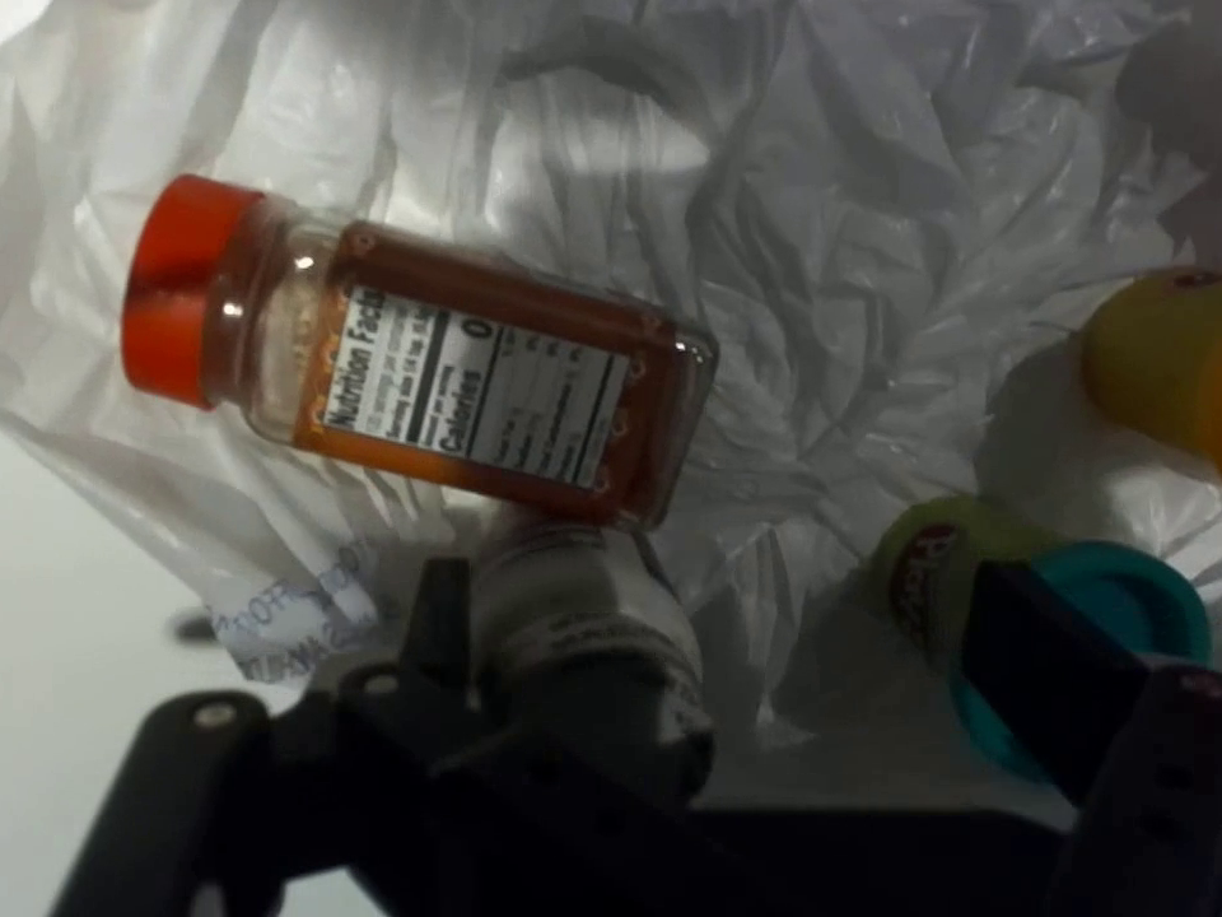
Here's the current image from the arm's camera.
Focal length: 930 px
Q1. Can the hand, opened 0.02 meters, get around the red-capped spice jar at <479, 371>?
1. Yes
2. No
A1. 2. No

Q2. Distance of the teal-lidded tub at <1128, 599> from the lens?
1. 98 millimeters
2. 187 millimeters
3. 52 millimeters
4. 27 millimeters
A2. 2. 187 millimeters

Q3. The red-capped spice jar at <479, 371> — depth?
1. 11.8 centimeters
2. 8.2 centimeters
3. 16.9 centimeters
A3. 3. 16.9 centimeters

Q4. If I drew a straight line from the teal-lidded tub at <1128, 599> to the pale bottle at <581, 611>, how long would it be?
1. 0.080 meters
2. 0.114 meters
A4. 2. 0.114 meters

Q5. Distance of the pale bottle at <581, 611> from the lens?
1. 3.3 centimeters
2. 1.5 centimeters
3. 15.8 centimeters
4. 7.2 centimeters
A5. 3. 15.8 centimeters

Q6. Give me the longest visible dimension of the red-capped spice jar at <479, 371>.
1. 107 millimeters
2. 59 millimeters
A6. 1. 107 millimeters

